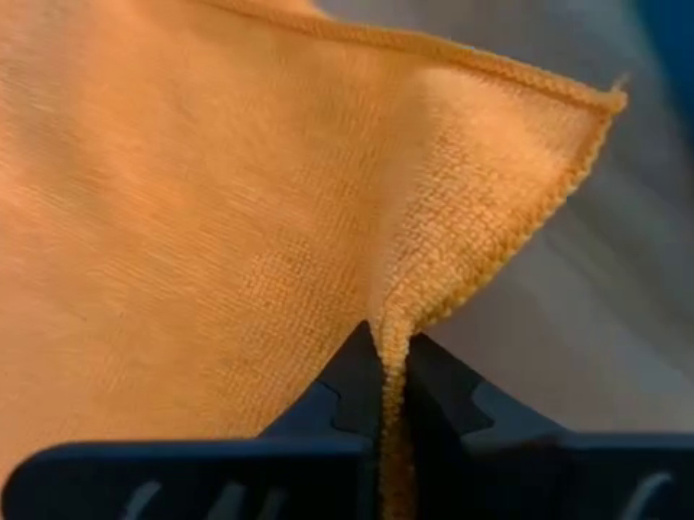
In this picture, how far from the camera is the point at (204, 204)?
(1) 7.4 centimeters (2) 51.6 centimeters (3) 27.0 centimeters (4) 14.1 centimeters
(4)
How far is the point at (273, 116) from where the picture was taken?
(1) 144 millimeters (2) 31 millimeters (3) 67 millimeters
(1)
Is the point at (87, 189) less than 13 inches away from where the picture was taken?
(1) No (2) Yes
(2)
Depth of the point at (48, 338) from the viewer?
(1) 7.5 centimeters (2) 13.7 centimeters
(2)
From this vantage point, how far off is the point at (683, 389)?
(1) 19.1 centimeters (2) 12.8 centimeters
(2)
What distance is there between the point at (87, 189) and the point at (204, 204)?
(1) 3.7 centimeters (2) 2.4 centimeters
(1)
